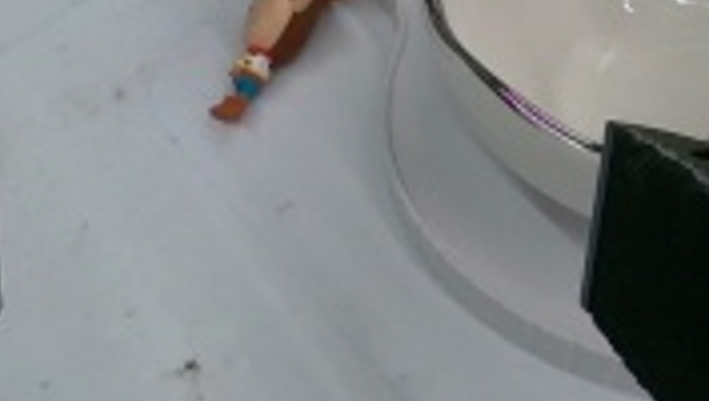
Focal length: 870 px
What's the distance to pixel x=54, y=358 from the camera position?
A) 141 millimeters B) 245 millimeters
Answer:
B
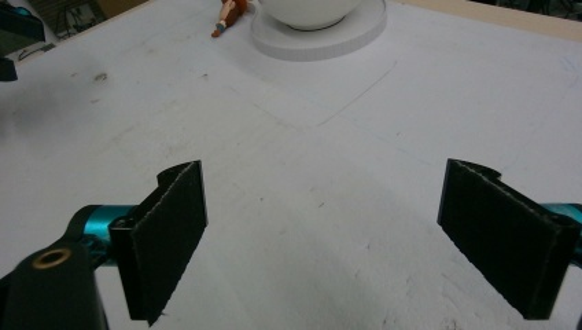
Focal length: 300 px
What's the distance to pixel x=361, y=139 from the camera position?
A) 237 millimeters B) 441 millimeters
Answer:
A
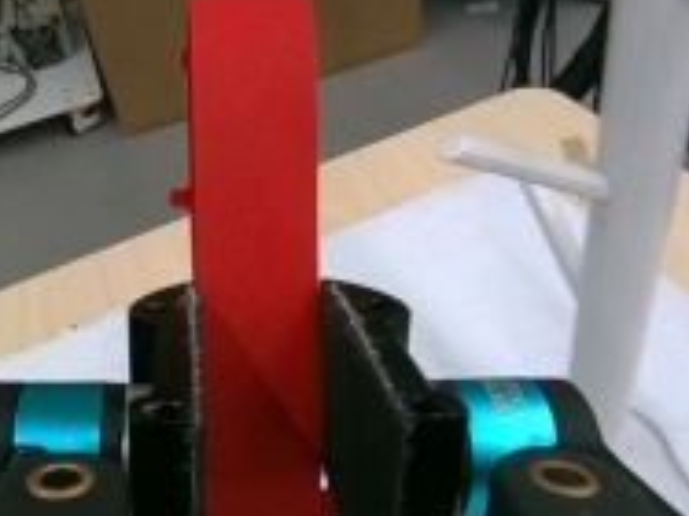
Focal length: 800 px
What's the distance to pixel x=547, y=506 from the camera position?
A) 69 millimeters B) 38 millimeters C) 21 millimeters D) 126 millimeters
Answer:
A
